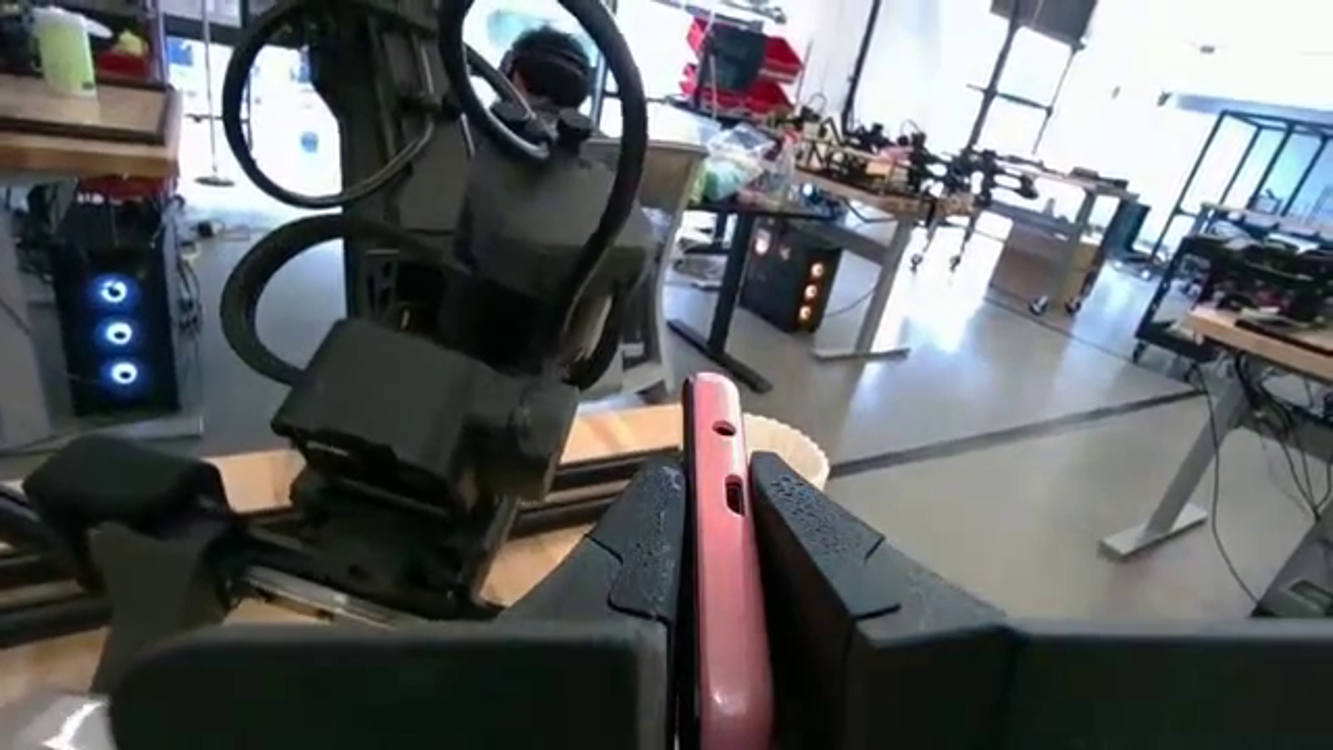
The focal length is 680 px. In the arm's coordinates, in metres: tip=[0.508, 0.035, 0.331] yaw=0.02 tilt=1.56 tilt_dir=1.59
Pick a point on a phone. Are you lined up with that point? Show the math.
Phone: at (715, 563)
Where the gripper would land if lowered vertically: (728, 489)
Error right in the picture ≈ -0.006 m
Error up in the picture ≈ -0.028 m
Picture right, in the arm's axes = (cos(yaw), sin(yaw)) = (cos(0.02), sin(0.02)) = (1.000, 0.020)
Picture up, in the arm's axes = (-sin(yaw), cos(yaw)) = (-0.020, 1.000)
Move = error right × picture right + error up × picture up = -0.006 × (1.000, 0.020) + (-0.028) × (-0.020, 1.000) = (-0.005, -0.028) m
New position = tip + move = (0.508, 0.035) + (-0.005, -0.028) = (0.503, 0.007) m
Distance to move = √((-0.005)² + (-0.028)²) = 0.028 m
Lined up (within 0.02 m)? 0.028 ≥ 0.02, so no
